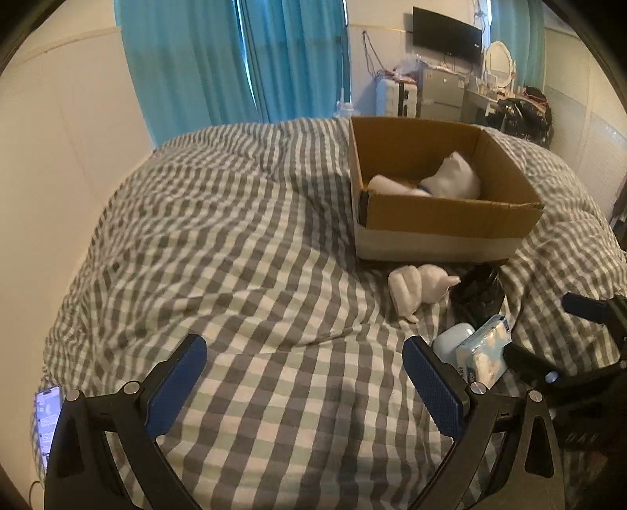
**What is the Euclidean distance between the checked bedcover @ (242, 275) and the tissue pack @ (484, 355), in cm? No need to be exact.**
21 centimeters.

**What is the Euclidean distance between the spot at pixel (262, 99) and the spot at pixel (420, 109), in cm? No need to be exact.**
143 centimeters.

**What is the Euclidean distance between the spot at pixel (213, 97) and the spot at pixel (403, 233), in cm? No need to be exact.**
157 centimeters.

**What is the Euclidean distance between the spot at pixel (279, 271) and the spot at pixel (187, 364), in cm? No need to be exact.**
12 centimeters.

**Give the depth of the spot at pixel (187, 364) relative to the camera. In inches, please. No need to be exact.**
3 inches.

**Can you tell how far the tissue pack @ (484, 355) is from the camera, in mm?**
146 millimeters.

